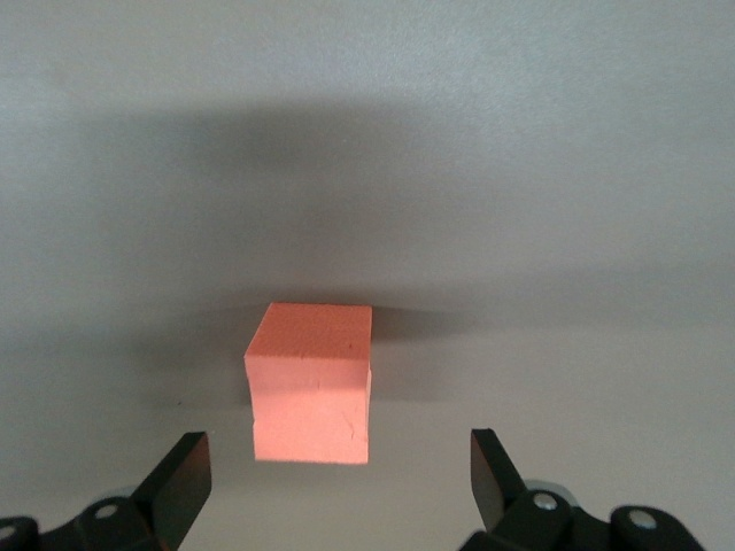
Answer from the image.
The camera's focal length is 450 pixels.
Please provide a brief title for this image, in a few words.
Orange Block Before an Open Gripper
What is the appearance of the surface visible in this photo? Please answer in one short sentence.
The surface is plain, smooth and grey, with soft shadows across it.
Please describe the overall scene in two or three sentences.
A single orange-pink block with flat faces rests on a plain grey surface. Two black gripper fingers enter from the lower left and lower right corners, with the block lying beyond and between them. Soft, diffuse shadows spread across the surface around and behind the block.
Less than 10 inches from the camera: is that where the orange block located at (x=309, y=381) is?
Yes
